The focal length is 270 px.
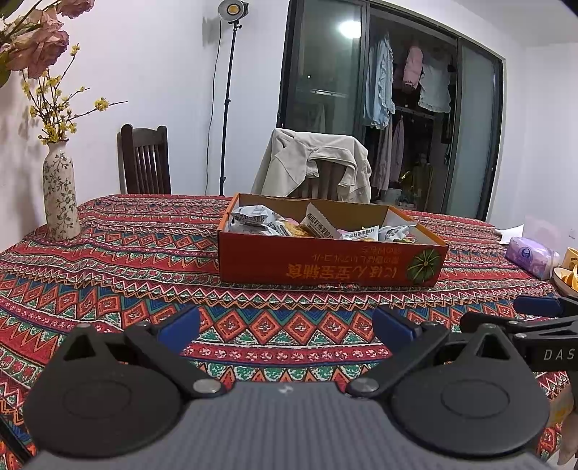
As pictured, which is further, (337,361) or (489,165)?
(489,165)

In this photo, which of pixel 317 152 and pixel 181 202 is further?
pixel 317 152

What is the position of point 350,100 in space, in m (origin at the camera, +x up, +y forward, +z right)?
(1.164, 1.985, 0.530)

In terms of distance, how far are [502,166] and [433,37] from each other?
153.6 centimetres

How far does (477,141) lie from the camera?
2117mm

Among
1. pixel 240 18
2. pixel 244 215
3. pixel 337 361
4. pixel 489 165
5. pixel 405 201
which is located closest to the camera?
pixel 337 361

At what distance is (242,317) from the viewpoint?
281 mm

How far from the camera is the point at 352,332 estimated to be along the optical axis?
274 millimetres

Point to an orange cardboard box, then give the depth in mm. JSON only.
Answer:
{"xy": [325, 265], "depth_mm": 343}

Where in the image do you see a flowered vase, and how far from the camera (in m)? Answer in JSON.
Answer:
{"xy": [59, 195], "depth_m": 0.365}

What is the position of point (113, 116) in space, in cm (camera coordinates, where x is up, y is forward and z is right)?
(41.2, 69.2, -57.5)

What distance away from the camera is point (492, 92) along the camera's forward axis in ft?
6.263

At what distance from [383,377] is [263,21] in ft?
7.413

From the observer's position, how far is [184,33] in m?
1.086

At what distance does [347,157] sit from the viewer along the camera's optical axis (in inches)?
49.87

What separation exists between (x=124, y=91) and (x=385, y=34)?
2.657m

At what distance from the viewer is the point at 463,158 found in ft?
7.153

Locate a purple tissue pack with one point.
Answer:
(529, 255)

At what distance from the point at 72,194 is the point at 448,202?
2.843m

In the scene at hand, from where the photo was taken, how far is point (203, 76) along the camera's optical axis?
154.4cm
